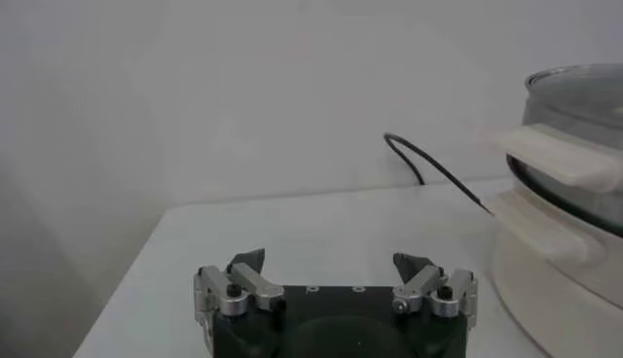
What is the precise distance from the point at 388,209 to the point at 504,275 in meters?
0.212

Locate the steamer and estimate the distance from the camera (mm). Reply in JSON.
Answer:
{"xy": [569, 209], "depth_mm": 228}

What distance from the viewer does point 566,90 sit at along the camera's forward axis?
239 millimetres

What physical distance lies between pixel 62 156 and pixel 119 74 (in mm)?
165

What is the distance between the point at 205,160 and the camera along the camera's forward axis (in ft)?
1.745

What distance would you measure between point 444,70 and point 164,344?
0.531 metres

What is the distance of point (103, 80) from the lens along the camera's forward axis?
0.468 metres

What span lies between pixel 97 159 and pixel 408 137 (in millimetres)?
513

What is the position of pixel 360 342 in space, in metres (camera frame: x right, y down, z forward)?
(0.019, 0.061, 0.123)

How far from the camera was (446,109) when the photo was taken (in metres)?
0.539

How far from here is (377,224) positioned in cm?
48.3

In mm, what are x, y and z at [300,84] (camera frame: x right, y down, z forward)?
(-18, -155, 498)

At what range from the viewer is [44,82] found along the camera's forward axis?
46.1 cm

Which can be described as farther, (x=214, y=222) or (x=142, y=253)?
(x=214, y=222)

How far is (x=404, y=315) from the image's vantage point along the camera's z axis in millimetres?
149

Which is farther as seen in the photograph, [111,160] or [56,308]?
[56,308]

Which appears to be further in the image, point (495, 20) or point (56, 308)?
point (56, 308)

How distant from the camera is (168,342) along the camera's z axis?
31.7 cm
